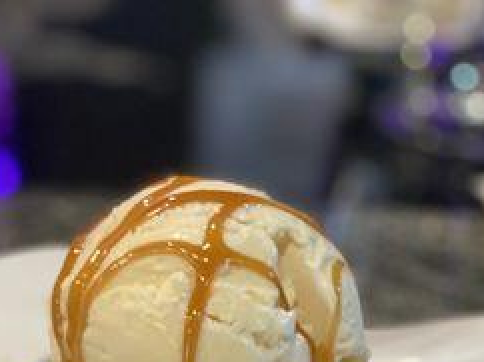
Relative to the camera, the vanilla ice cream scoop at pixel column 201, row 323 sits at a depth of 33.4 cm.
